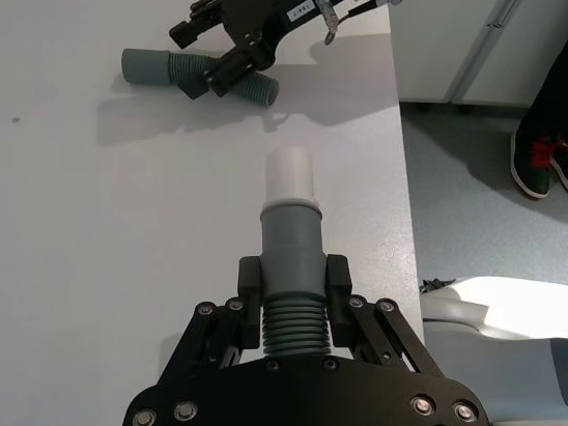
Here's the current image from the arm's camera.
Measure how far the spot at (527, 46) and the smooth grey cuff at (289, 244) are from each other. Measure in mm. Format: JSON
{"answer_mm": 1208}
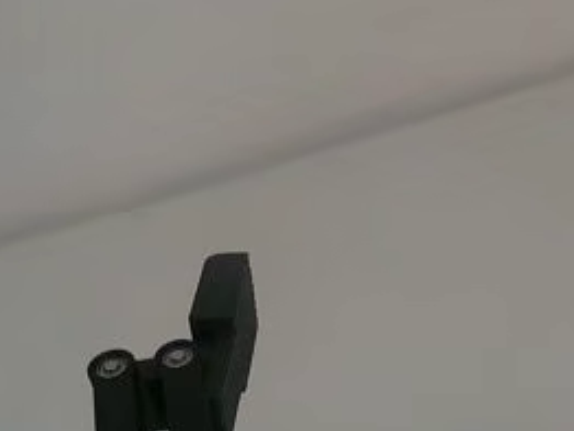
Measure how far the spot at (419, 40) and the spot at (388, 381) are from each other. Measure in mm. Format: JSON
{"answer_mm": 183}
